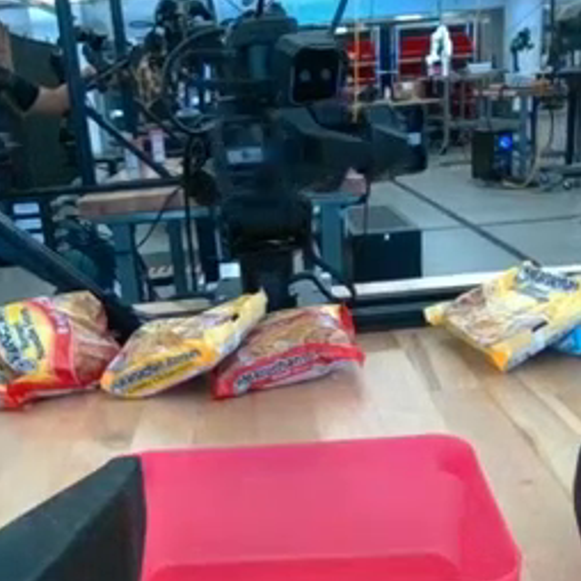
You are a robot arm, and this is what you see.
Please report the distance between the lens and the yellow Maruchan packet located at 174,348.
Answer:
61.1 centimeters
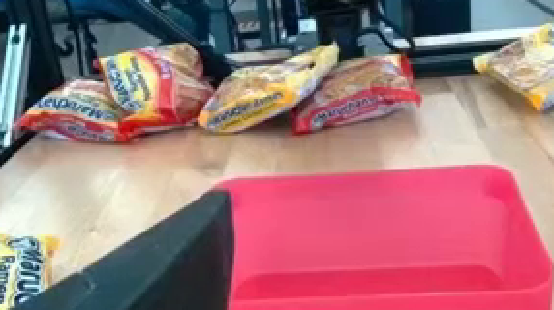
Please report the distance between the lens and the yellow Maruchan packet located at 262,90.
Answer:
61.0 centimeters
